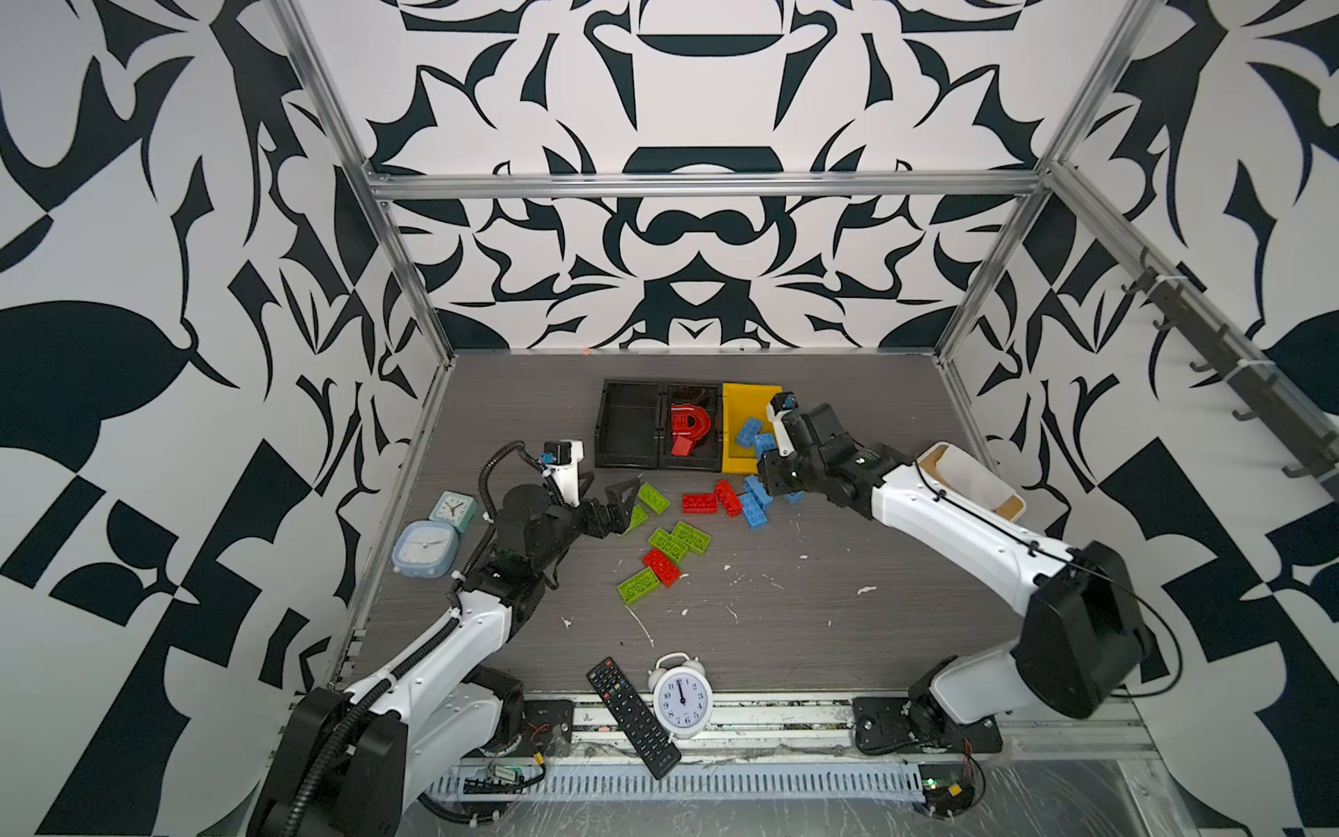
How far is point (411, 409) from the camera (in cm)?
116.8
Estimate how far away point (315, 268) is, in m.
0.827
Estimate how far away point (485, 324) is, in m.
1.230
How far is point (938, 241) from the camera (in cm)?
107.5
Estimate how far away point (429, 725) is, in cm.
54.2
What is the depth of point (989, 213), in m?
1.018
